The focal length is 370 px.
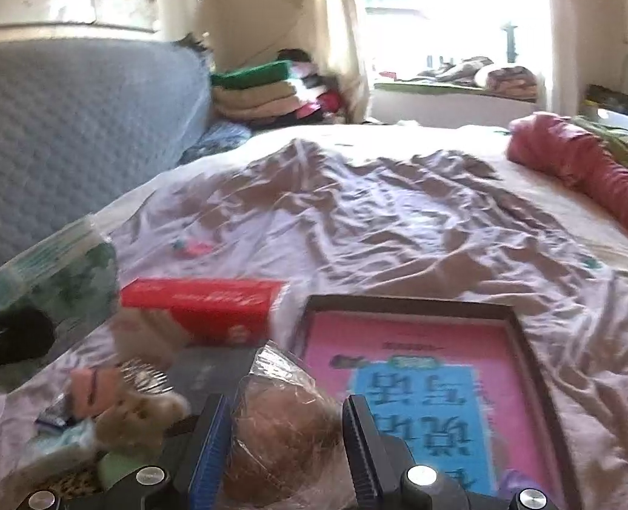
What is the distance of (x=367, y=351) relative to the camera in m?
0.35

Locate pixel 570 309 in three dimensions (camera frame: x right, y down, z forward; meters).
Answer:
(0.321, 0.055, 0.384)

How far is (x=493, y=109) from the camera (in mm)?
2667

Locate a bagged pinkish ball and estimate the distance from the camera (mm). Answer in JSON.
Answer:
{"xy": [279, 450], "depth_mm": 102}

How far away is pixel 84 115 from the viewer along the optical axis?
35.29 inches

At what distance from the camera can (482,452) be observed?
23.6 cm

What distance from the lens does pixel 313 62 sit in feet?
8.44

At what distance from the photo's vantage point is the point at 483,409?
0.27 m

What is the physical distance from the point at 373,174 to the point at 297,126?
3.517ft

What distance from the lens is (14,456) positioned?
0.723 ft

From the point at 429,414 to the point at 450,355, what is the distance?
0.256 feet

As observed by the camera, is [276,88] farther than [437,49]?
No

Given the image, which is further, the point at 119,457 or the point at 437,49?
the point at 437,49

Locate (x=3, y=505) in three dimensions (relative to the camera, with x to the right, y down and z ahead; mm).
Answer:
(-259, 198, 175)

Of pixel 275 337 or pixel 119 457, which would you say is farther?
pixel 275 337

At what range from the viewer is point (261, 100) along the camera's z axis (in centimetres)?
187.7

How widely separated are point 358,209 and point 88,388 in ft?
1.82

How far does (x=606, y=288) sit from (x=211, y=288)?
0.49m
